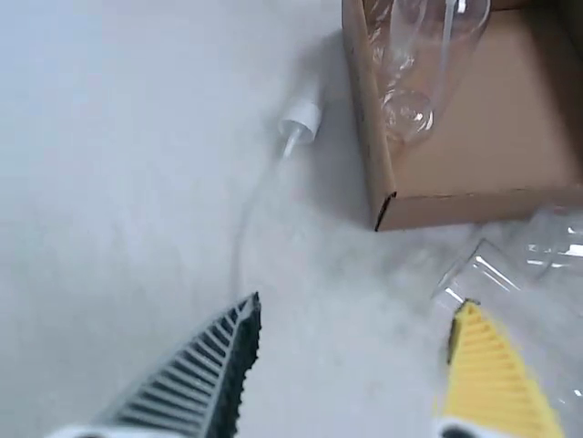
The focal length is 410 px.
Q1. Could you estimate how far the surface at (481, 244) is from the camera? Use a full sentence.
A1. The distance from the camera to the surface at (481, 244) comes out to 8.6 inches.

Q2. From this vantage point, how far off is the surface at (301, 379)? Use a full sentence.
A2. The depth at the surface at (301, 379) is 8.1 inches.

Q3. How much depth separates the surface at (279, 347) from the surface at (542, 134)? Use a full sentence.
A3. The range offset of the surface at (542, 134) beyond the surface at (279, 347) is 1.3 inches.

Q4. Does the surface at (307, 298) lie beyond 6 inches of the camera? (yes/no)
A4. yes

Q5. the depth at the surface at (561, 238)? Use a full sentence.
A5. From where the picture was taken, the surface at (561, 238) is about 8.5 inches away.

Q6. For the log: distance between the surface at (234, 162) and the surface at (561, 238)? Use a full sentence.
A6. The distance of the surface at (234, 162) from the surface at (561, 238) is about 7.2 inches.

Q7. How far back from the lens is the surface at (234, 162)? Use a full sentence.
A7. Seen from the camera, the surface at (234, 162) lies at a depth of 9.6 inches.

